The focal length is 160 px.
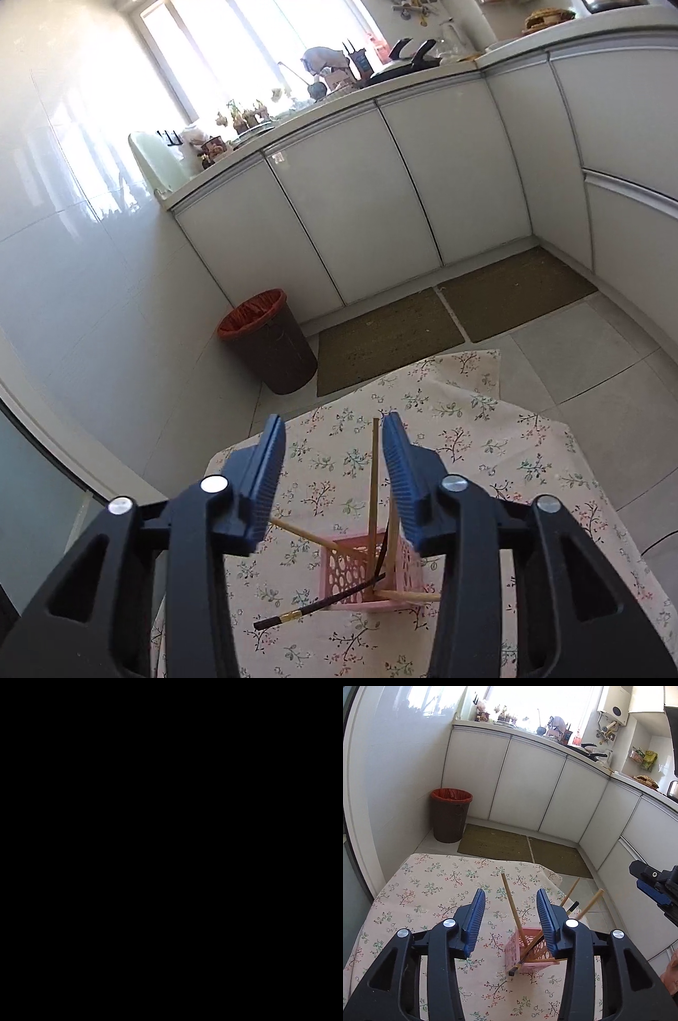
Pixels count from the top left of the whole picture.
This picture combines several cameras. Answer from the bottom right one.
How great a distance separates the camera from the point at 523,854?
1.10 meters

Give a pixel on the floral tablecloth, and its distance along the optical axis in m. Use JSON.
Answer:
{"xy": [429, 887], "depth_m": 0.384}

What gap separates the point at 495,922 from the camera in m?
0.36

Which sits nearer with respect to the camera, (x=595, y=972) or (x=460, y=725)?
(x=595, y=972)

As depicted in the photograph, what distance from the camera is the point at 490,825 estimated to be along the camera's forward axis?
4.071ft

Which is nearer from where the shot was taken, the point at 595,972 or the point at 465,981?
the point at 465,981

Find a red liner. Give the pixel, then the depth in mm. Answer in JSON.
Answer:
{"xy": [452, 795], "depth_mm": 972}

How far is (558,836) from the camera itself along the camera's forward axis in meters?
1.31

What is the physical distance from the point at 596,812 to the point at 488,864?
1.05m

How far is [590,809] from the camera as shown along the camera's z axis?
114.1 centimetres

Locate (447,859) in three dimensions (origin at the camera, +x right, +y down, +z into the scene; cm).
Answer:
(-20.2, 2.0, 47.9)

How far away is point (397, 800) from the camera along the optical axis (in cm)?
50.7

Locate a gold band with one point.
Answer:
(519, 965)

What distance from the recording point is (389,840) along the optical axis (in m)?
0.52

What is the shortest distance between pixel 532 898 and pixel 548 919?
39.2 cm

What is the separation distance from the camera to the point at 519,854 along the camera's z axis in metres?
1.10

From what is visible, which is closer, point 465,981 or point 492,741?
point 465,981

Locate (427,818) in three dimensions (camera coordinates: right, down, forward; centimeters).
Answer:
(-54.0, -22.8, 92.0)

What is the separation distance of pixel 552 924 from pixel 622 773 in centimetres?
159.1

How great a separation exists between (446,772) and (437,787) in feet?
0.38

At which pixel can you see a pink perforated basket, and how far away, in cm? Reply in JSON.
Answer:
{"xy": [515, 951], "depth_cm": 23.4}
